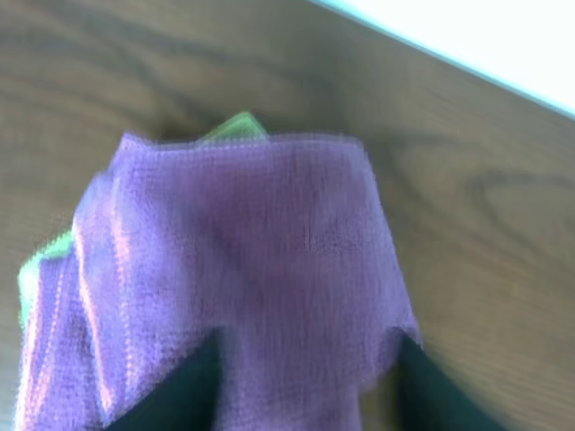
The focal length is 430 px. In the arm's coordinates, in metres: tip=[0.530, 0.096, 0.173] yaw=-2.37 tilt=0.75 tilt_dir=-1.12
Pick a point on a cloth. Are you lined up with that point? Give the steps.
Cloth: at (232, 242)
Spot straight below the gripper: (241, 326)
Error right in the image ≈ -0.005 m
Error up in the image ≈ 0.035 m
Image right, in the arm's axes = (cos(yaw), sin(yaw)) = (cos(-2.37), sin(-2.37)) = (-0.717, -0.697)
Image up, in the arm's axes = (-sin(yaw), cos(yaw)) = (0.697, -0.717)
Move = error right × image right + error up × image up = -0.005 × (-0.717, -0.697) + 0.035 × (0.697, -0.717) = (0.028, -0.022) m
Goal = tip + move = (0.530, 0.096) + (0.028, -0.022) = (0.558, 0.074) m
Length of the move = √(0.028² + (-0.022)²) = 0.036 m
Lined up (within 0.02 m)? 0.036 ≥ 0.02, so no
